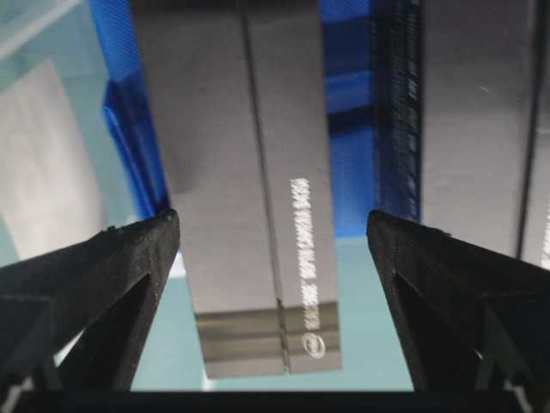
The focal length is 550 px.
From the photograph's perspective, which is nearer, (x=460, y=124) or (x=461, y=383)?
(x=461, y=383)

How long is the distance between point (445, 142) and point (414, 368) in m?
0.073

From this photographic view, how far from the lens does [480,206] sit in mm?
179

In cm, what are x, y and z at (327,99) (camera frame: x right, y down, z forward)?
(3.0, -4.9, 26.2)

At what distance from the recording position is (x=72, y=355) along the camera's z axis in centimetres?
12.9

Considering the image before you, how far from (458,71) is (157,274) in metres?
0.103

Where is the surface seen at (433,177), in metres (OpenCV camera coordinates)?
(0.053, -0.008, 0.174)

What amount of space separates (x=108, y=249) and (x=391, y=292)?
0.073 metres

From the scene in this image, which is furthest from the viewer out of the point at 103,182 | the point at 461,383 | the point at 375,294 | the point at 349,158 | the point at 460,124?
the point at 375,294

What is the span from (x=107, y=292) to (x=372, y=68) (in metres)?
0.174

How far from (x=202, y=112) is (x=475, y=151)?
0.085 metres

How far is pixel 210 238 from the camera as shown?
18.5 centimetres

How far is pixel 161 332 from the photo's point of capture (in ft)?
1.141

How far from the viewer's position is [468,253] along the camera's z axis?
0.118 m

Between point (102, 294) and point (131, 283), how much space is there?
0.017 meters

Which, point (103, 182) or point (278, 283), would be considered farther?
point (103, 182)

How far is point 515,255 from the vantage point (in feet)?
0.614

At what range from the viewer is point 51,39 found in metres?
0.241

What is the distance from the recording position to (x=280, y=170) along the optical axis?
17.3cm

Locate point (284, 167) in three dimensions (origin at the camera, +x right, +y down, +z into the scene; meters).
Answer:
(0.006, -0.011, 0.173)

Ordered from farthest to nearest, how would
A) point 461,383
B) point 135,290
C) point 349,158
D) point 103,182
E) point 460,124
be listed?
1. point 349,158
2. point 103,182
3. point 460,124
4. point 135,290
5. point 461,383

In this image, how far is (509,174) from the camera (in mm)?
173

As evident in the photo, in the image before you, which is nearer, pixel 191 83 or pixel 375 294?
pixel 191 83
